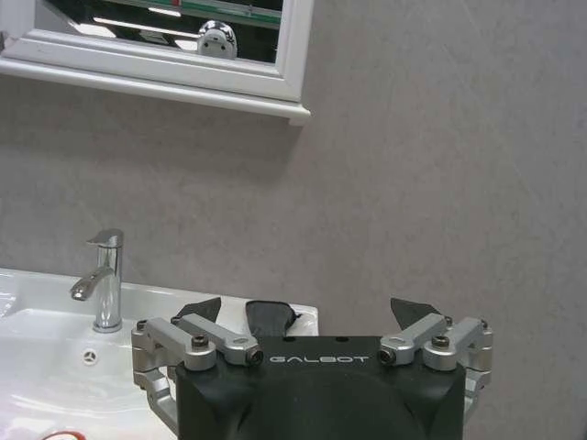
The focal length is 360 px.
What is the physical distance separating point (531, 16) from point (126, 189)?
2.841 ft

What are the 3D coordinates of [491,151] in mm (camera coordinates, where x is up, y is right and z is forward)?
(144, 419, 733)

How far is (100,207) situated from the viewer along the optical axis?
71.3cm

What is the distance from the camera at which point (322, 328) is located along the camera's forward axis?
77.1 centimetres

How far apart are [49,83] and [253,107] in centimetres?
41.0

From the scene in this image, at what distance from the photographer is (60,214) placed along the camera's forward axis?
71.3 centimetres

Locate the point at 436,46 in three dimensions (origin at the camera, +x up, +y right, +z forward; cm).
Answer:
(34.4, 29.0, 69.7)

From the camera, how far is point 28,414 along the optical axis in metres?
0.59

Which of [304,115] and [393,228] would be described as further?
[393,228]

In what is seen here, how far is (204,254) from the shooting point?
737 millimetres

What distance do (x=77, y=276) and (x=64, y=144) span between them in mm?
267

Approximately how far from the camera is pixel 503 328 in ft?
2.59

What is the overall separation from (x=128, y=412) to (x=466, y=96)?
0.86 m

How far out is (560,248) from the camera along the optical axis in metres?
0.77

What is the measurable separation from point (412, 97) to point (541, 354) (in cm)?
64.5

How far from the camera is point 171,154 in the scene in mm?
704

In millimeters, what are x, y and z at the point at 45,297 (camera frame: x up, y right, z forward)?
(-152, -486, 711)

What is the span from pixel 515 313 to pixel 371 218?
0.40m

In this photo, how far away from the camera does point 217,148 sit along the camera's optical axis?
70.6cm
